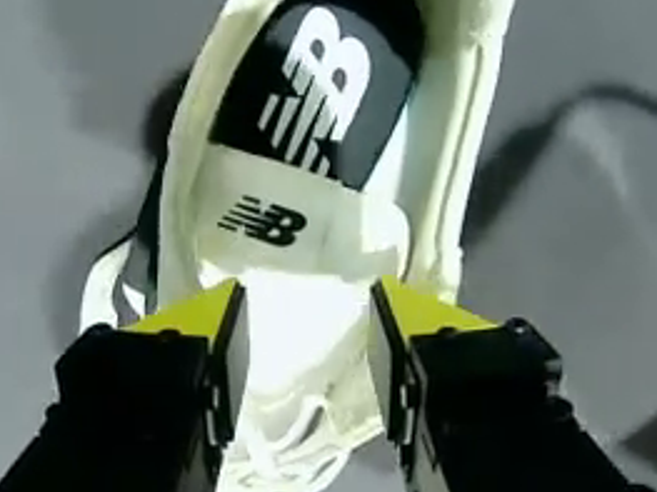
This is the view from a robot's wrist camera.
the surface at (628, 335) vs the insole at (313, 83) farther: The surface at (628, 335).
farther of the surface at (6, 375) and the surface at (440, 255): The surface at (6, 375).
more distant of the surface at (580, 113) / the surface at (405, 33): The surface at (580, 113).
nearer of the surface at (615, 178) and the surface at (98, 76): The surface at (98, 76).
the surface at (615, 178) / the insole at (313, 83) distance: 17.2cm.
